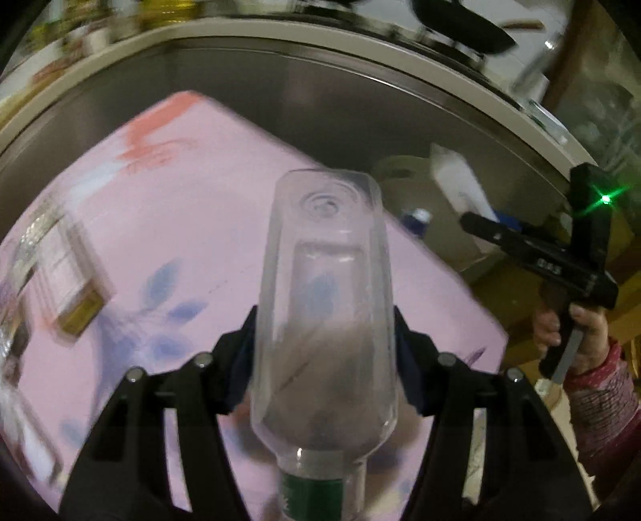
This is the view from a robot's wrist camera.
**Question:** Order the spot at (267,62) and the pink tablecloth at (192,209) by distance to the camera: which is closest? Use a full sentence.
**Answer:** The spot at (267,62) and the pink tablecloth at (192,209) differ in depth, and the closer of them is the pink tablecloth at (192,209).

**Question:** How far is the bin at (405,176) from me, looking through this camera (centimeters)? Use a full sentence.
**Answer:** Along the camera's viewing axis, the bin at (405,176) is 39.8 centimeters out.

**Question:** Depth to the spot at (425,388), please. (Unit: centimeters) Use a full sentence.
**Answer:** From the lens, the spot at (425,388) is about 6.5 centimeters away.

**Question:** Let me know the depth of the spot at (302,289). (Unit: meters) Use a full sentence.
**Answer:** The depth of the spot at (302,289) is 0.095 meters.

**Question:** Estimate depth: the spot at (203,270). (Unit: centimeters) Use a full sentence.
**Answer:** Seen from the camera, the spot at (203,270) lies at a depth of 17.9 centimeters.

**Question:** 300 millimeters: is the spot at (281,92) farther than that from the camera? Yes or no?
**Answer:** yes

